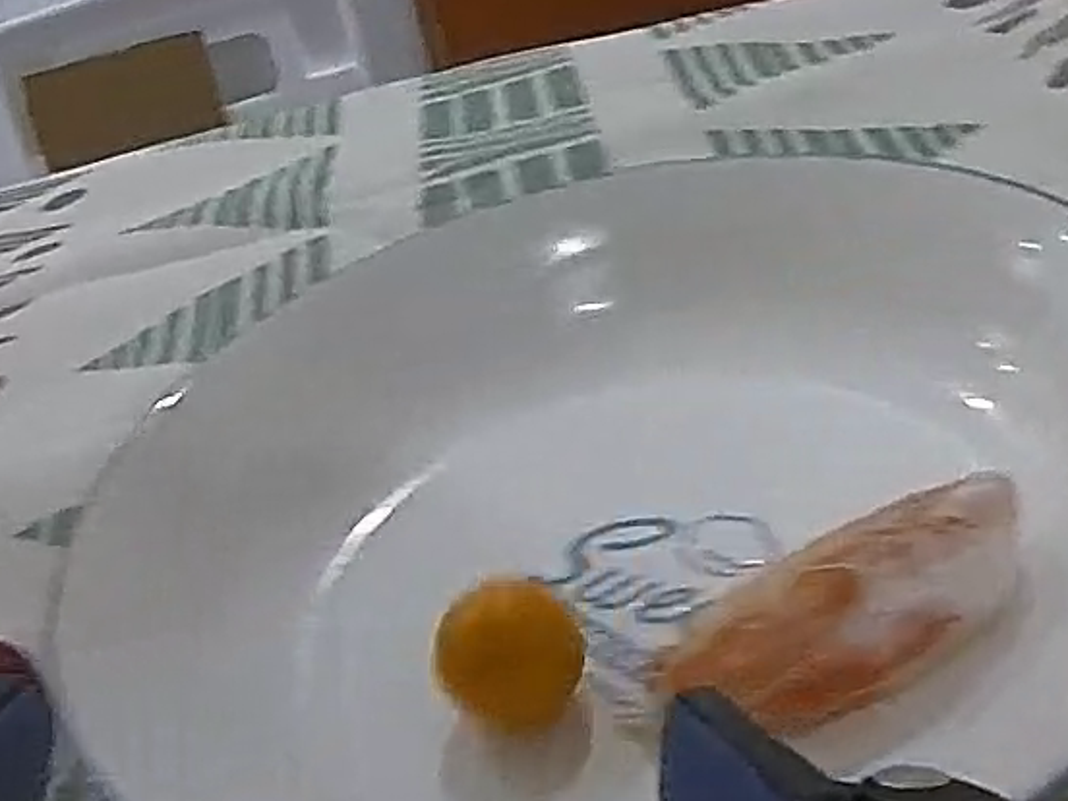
<question>how wide is the small orange fruit @ (513, 641), more than 6 cm?
[A] No
[B] Yes</question>
<answer>A</answer>
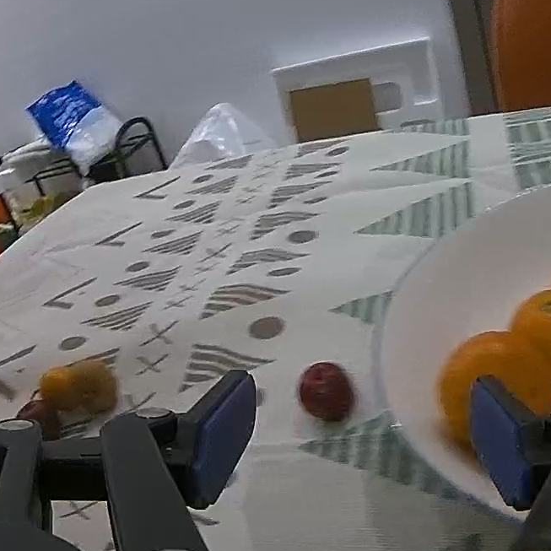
<question>how wide is the small red fruit @ (324, 386), more than 4.9 cm?
[A] Yes
[B] No</question>
<answer>B</answer>
